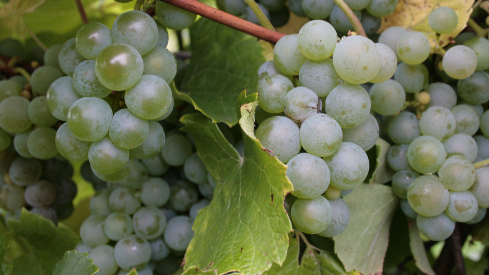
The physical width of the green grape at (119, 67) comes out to 1.5 centimetres.
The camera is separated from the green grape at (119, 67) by 16.4 centimetres.
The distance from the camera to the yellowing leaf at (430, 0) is 22.8 centimetres.
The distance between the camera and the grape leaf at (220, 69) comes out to 23.3 centimetres.
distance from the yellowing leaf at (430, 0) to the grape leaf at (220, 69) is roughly 9.6 centimetres
